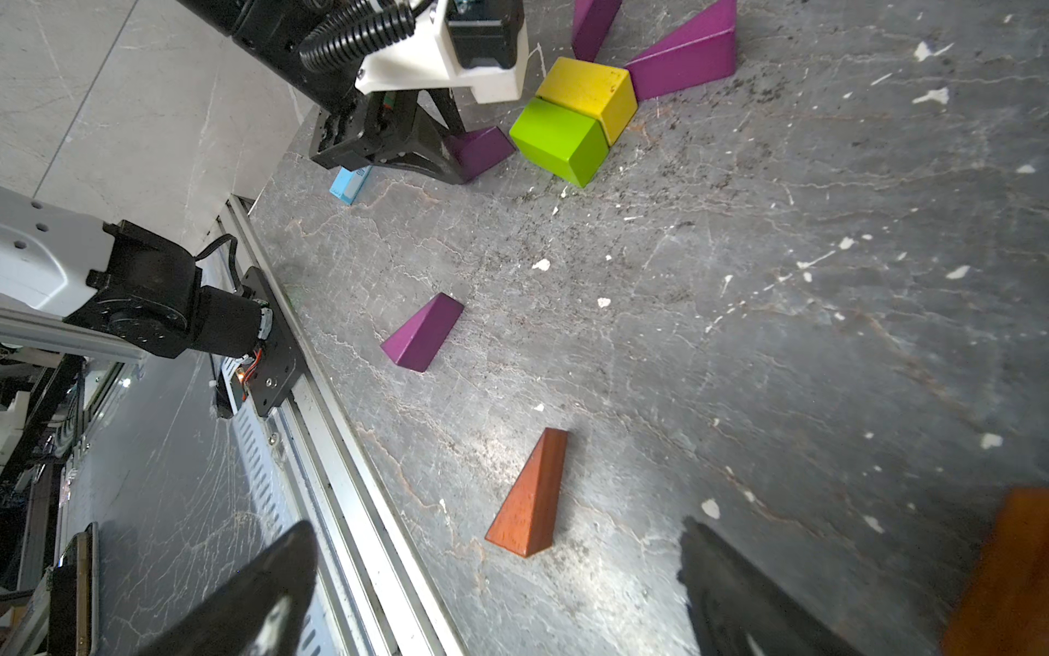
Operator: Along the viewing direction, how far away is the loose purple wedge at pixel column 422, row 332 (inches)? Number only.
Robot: 10.2
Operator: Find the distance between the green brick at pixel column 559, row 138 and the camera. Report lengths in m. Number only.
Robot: 0.236
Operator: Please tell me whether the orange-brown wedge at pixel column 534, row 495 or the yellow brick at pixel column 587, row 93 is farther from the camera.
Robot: yellow brick
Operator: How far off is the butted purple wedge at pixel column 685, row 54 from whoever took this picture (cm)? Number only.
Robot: 21.3
